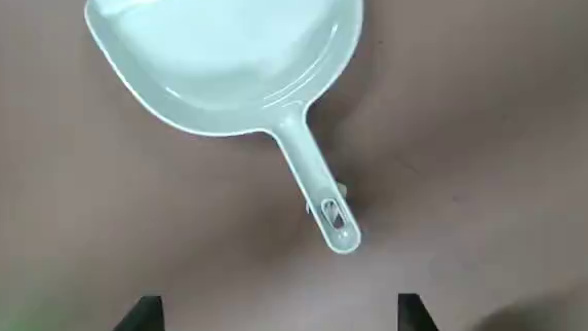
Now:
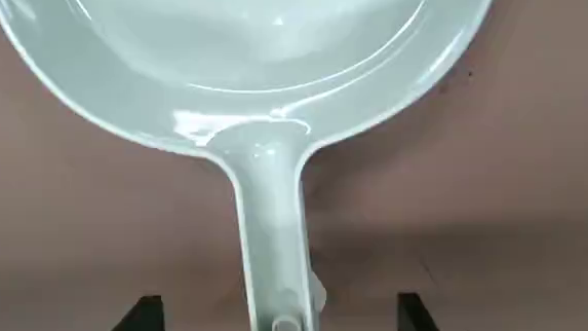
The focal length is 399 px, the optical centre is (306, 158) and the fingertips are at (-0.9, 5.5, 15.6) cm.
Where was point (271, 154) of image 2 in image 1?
[289, 121]
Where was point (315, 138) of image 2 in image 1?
[308, 102]
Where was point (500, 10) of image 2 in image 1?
[381, 2]
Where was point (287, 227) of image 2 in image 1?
[312, 157]
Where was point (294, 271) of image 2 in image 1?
[324, 178]
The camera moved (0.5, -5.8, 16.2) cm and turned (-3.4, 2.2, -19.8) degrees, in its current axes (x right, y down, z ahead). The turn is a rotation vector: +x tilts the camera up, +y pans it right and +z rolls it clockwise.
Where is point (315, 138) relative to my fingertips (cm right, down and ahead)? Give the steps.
In image 1: (308, 102)
Lens distortion: small
Without the rotation = (308, 102) rotated by (3.4, -2.2, 19.8) degrees = (316, 80)
Shift in y = 80 - 138 = -58 px
Pixels from centre = 80 - 158 = -78 px
Depth = (focal length × move down - pixels from centre × move ahead) / shift = (399 × (-5.8) - (-78) × 16.2) / (-58) = (-2314.2 - (-1263.6)) / (-58) = -1050.6 / (-58) = 18.1 cm
Right of the camera = (x - centre x) × depth / focal length = (315 - 306) × 18.1 / 399 = 0.4 cm
Down from the camera = (y - centre y) × depth / focal length = (138 - 158) × 18.1 / 399 = -0.9 cm
Offset = (right, down, depth) - fingertips = (0.4, -0.9, 18.1) - (-0.9, 5.5, 15.6) = (1.3, -6.4, 2.5) cm
Would the fingertips close on that exact spot? no
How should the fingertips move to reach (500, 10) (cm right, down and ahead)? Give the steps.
In image 1: (381, 2)
Lens distortion: small
Without the rotation = (381, 2) rotated by (3.4, -2.2, 19.8) degrees = (420, 9)
Shift in x = 420 - 500 = -80 px
Pixels from centre = 420 - 306 = 114 px
Depth = (focal length × move right - pixels from centre × move ahead) / shift = (399 × 0.5 - 114 × 16.2) / (-80) = (199.5 - 1846.8) / (-80) = -1647.3 / (-80) = 20.6 cm
Right of the camera = (x - centre x) × depth / focal length = (500 - 306) × 20.6 / 399 = 10.0 cm
Down from the camera = (y - centre y) × depth / focal length = (10 - 158) × 20.6 / 399 = -7.6 cm
Offset = (right, down, depth) - fingertips = (10.0, -7.6, 20.6) - (-0.9, 5.5, 15.6) = (10.9, -13.1, 5.0) cm
Would the fingertips close on that exact spot? no
